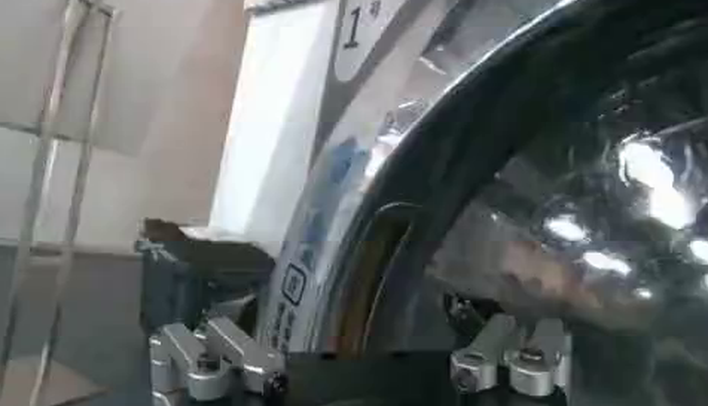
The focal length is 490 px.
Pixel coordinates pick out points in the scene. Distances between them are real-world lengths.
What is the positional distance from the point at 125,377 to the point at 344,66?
1436 millimetres

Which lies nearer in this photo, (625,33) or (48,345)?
(625,33)

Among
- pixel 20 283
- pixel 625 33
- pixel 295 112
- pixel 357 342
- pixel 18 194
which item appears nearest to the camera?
pixel 625 33

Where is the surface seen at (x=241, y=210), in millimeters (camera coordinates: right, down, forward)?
(-446, 29, 1938)

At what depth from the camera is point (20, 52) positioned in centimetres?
114.9

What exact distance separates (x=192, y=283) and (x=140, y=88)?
0.626m

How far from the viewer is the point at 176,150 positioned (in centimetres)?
345.8

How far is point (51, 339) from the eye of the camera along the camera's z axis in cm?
136.2

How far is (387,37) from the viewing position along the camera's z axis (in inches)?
13.85

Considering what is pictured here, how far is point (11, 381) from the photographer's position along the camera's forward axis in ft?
4.249

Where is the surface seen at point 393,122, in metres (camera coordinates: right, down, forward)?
(0.022, -0.045, 0.277)

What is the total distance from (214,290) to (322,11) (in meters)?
1.040

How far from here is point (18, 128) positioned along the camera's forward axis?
1.212 metres

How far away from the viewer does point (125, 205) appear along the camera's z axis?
10.791 ft

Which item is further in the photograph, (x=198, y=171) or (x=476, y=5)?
(x=198, y=171)

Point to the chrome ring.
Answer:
(448, 131)

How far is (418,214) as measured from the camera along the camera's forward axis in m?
0.296

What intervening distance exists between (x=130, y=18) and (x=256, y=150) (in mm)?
706
